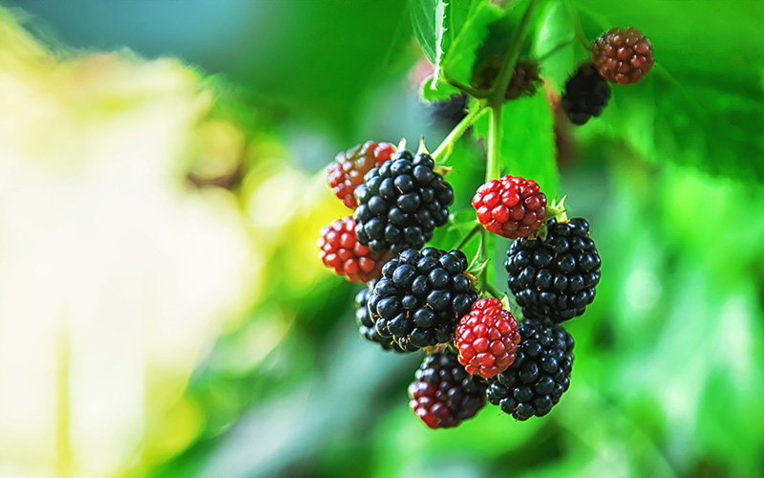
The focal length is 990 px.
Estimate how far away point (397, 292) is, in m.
0.183
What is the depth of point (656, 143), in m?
0.220
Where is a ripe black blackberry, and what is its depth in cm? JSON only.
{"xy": [421, 297], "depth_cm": 18.1}
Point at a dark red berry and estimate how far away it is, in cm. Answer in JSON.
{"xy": [445, 392], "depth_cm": 20.0}
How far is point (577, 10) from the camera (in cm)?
21.1
